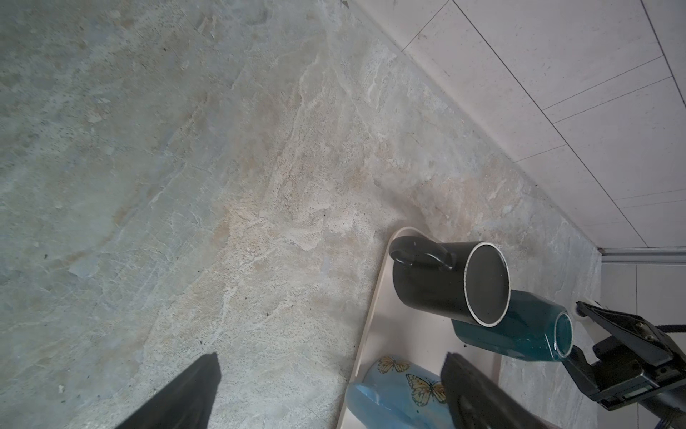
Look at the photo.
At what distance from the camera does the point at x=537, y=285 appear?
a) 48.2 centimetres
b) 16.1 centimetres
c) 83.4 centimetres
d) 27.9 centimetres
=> a) 48.2 centimetres
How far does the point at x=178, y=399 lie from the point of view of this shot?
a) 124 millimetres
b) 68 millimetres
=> b) 68 millimetres
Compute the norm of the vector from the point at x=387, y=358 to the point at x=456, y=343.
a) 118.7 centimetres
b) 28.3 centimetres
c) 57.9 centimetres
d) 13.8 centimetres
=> d) 13.8 centimetres
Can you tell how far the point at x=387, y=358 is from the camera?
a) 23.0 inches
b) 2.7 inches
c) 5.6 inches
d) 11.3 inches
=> d) 11.3 inches
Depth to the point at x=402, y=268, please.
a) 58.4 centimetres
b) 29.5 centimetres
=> b) 29.5 centimetres
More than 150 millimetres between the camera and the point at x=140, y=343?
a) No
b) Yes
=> b) Yes
